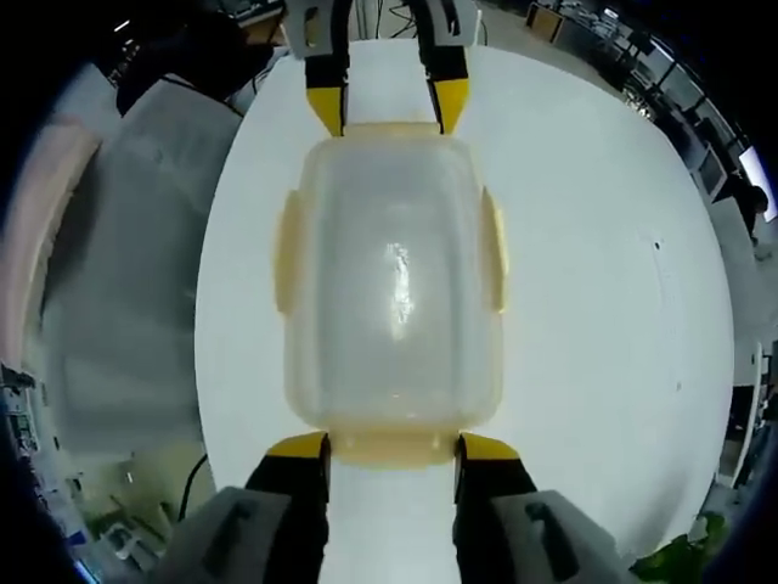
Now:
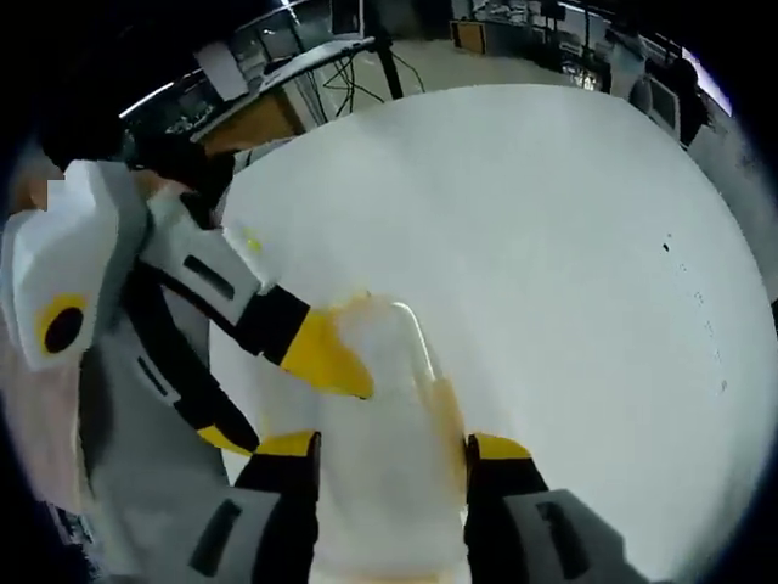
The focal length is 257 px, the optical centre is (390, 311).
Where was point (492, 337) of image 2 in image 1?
[506, 231]
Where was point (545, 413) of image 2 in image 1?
[537, 310]
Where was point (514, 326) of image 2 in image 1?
[525, 231]
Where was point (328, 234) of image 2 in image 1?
[376, 113]
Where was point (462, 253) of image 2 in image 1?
[493, 164]
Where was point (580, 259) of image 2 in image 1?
[586, 212]
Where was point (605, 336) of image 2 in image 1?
[594, 275]
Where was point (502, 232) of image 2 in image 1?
[529, 164]
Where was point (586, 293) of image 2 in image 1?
[585, 236]
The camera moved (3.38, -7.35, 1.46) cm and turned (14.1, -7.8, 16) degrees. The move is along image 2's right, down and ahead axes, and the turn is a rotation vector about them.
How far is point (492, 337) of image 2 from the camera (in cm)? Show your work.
Same point in image 1: (506, 231)
Lens distortion: too large to triangulate
Estimated depth ≈ 19.5 cm
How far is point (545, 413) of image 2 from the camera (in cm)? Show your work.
Same point in image 1: (537, 310)
Lens distortion: too large to triangulate
Estimated depth ≈ 16.3 cm
